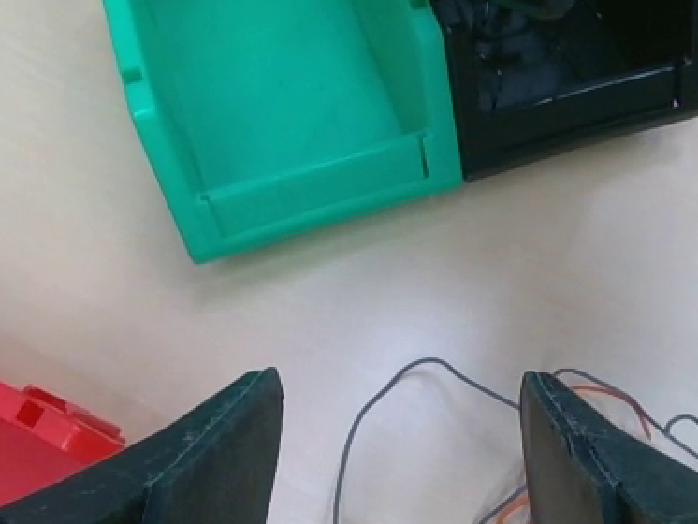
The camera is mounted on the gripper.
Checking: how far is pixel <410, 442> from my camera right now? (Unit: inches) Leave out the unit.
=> 12.1
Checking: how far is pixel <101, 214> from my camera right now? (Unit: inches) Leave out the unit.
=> 13.8
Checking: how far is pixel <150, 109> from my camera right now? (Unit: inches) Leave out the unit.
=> 10.7
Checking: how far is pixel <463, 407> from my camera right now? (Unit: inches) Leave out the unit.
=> 12.2
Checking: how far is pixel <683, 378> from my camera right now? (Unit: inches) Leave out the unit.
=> 12.2
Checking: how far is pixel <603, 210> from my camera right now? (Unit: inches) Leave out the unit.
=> 13.4
